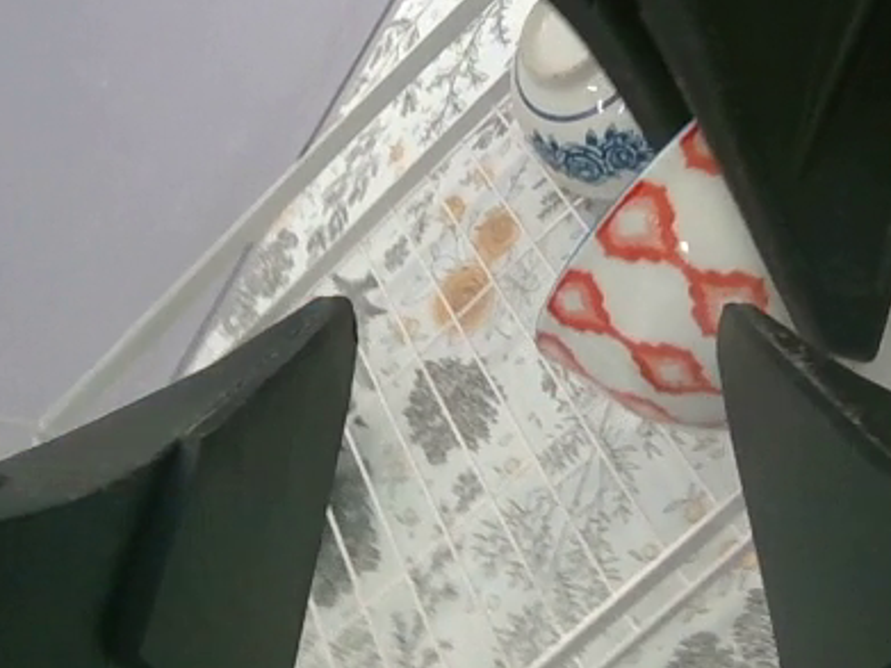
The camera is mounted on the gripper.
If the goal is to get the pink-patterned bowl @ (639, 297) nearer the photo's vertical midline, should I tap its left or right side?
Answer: right
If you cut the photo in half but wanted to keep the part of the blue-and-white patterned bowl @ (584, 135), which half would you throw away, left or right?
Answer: left
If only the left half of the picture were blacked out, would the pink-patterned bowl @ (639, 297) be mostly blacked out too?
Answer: no
